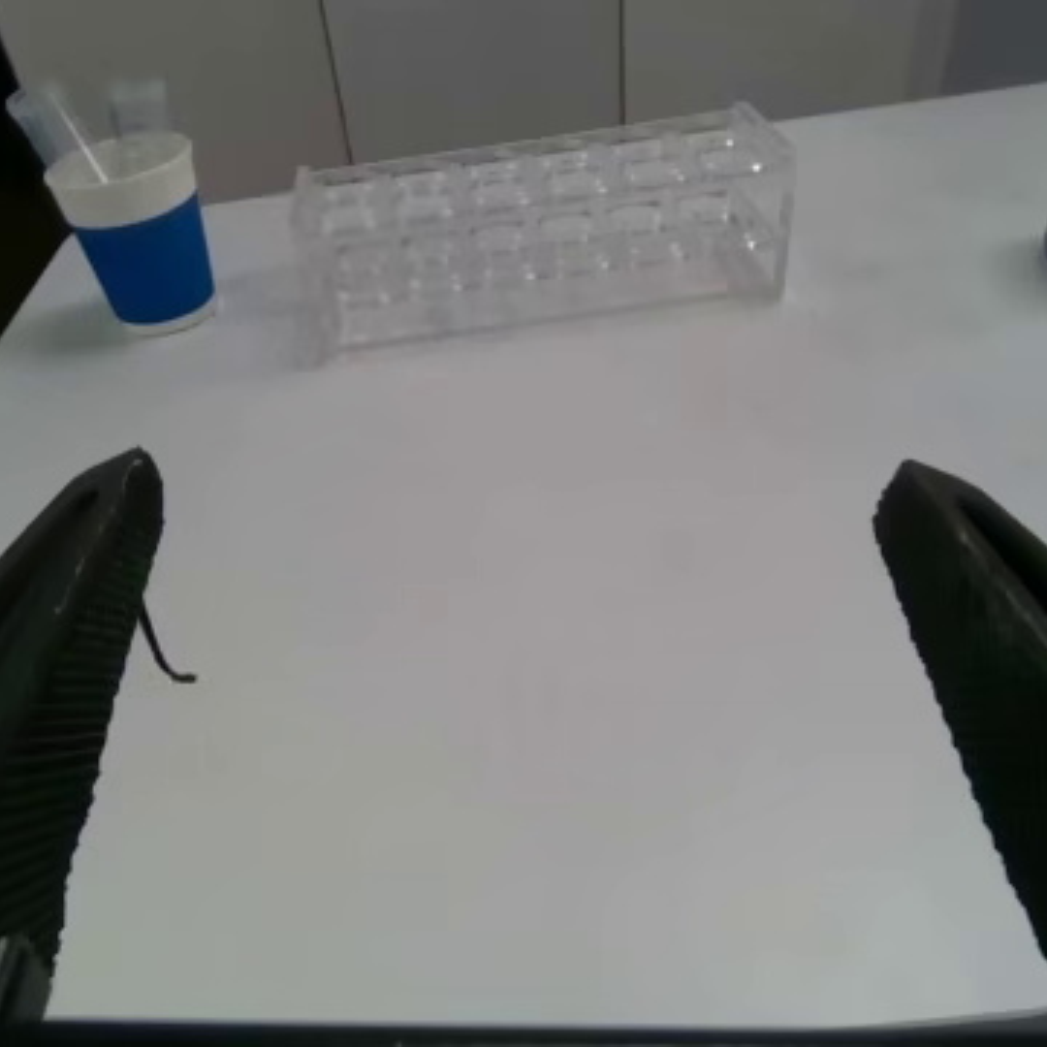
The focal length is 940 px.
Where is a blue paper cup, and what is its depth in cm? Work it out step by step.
Pixel: (135, 207)
Edge pixels: (114, 143), (161, 332)
Size in pixels = √((161 − 114)² + (332 − 143)²) = 195 px
Actual size ≈ 10.0 cm
Distance from the camera = focal length × actual size / size in pixels = 940 × 10.0 / 195 = 48.2 cm
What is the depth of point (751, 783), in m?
0.273
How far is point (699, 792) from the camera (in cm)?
27.3
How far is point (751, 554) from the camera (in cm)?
34.1
